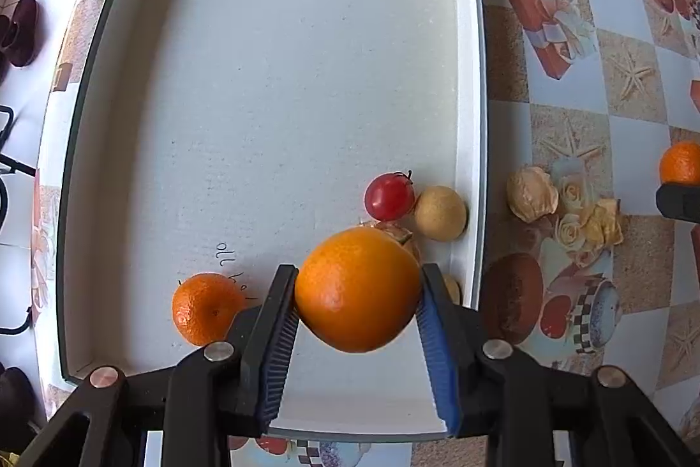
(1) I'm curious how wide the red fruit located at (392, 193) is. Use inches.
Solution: 0.9
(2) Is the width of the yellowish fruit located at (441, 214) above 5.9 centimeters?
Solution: no
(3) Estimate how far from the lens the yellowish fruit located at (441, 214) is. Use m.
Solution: 0.180
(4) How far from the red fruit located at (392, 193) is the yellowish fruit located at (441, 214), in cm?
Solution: 2.5
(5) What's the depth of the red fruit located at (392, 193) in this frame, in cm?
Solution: 18.1
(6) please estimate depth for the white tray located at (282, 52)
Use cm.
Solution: 20.7
